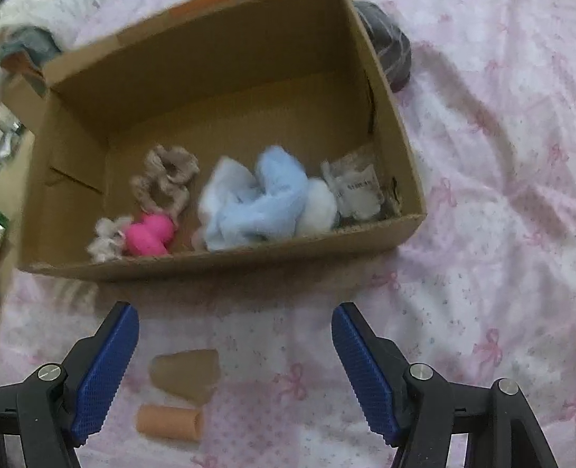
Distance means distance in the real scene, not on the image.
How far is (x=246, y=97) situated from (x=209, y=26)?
0.090m

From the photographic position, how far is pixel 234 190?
0.825 feet

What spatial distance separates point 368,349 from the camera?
90 mm

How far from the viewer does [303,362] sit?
0.638 ft

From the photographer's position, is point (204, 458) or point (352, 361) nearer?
point (352, 361)

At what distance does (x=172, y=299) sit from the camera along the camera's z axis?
23.9cm

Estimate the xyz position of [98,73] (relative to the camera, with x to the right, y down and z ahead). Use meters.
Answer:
(-0.166, -0.147, 0.231)

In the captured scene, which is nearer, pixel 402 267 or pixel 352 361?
pixel 352 361

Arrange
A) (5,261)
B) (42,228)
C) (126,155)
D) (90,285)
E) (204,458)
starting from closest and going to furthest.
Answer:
(204,458), (42,228), (90,285), (126,155), (5,261)

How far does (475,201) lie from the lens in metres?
0.231

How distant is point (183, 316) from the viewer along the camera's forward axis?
0.754ft

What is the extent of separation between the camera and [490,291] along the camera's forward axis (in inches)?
7.29

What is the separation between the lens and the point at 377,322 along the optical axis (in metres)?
0.197

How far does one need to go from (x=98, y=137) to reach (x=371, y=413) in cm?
35.8

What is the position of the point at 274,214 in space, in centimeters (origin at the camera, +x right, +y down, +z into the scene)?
(-0.8, -1.1, 18.7)

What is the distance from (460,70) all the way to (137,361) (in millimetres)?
407

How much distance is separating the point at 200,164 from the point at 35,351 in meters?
0.260

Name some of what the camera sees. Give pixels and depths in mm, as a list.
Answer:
- open cardboard box (219, 59): 252 mm
- light blue plush (267, 201): 190 mm
- beige scrunchie (167, 175): 278 mm
- white scrunchie (106, 244): 257 mm
- dark striped cloth (388, 43): 263 mm
- pink soft toy (151, 236): 245 mm
